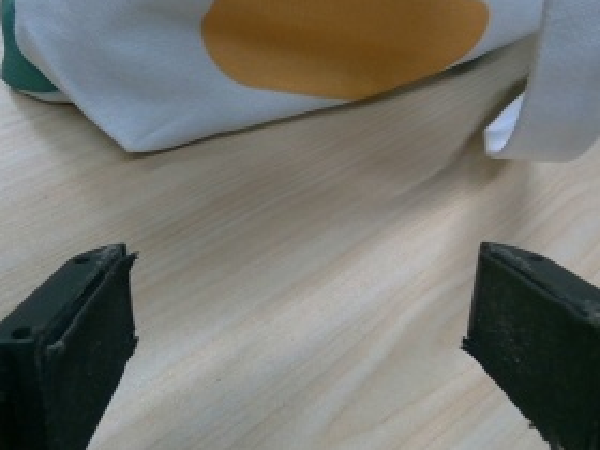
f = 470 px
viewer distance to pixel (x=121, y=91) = 0.14 m
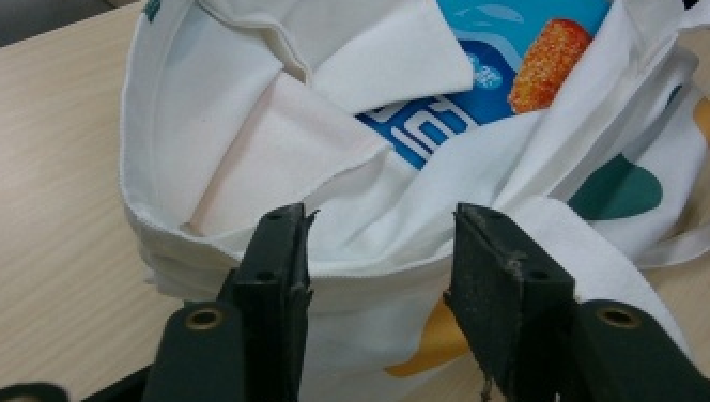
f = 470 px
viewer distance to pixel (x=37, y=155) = 0.31 m
